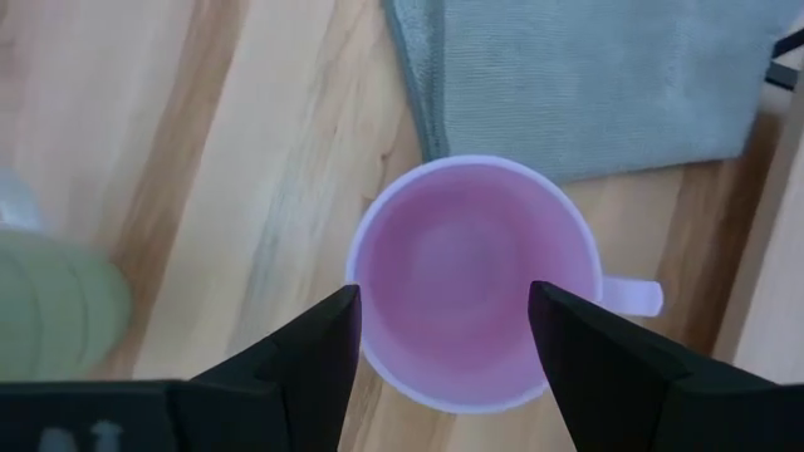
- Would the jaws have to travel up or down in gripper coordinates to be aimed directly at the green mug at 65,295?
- Down.
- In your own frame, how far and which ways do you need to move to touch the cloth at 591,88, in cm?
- Right 8.9 centimetres / up 5.3 centimetres / forward 13.5 centimetres.
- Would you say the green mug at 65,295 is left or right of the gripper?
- Left.
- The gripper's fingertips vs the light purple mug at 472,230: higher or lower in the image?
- Lower.
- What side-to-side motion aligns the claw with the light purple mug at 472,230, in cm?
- Right 1.9 centimetres.
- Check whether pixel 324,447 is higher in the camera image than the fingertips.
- No.
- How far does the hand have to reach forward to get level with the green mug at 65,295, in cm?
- 4.5 centimetres.
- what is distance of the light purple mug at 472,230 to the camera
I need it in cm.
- 17.9 centimetres.
